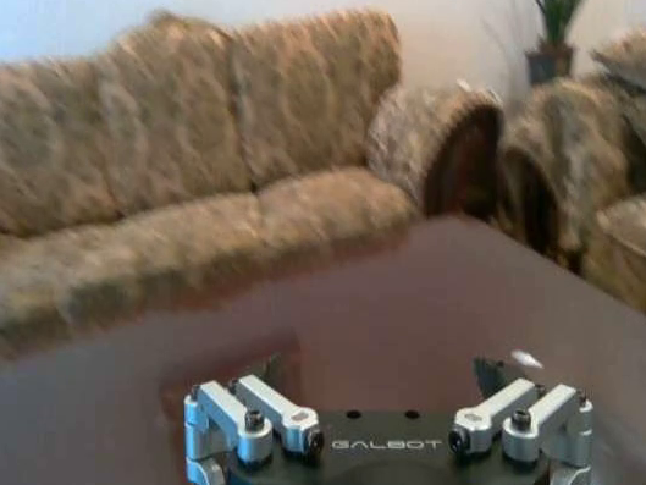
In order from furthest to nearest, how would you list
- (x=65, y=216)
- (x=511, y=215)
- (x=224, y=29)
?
(x=224, y=29) > (x=65, y=216) > (x=511, y=215)

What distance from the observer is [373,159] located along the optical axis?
166.6 centimetres

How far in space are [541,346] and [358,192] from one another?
946mm

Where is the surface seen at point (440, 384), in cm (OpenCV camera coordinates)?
(13.7, 12.4, 45.4)

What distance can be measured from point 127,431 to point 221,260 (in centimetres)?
69.2

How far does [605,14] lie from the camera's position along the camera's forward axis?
87.50 inches

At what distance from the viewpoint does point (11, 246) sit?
1.505 meters

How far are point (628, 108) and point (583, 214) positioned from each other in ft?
0.847

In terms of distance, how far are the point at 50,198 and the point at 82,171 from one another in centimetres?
13.4

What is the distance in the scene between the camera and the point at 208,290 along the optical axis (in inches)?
31.67

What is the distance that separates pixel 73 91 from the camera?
63.52 inches

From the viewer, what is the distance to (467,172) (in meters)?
1.309

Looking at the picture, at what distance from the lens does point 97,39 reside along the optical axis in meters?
1.830

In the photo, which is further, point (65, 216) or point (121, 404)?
point (65, 216)

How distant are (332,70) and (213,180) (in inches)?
24.43

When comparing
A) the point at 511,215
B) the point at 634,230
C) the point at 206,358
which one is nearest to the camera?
the point at 206,358

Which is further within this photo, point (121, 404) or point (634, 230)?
point (634, 230)

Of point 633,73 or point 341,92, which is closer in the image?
point 633,73

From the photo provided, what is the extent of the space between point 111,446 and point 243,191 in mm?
1270

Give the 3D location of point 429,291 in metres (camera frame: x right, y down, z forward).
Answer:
(0.176, 0.060, 0.645)

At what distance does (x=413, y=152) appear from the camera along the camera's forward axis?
1.339 meters

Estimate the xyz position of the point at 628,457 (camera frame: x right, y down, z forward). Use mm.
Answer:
(269, 142, 328)

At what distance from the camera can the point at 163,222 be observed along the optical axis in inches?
56.01
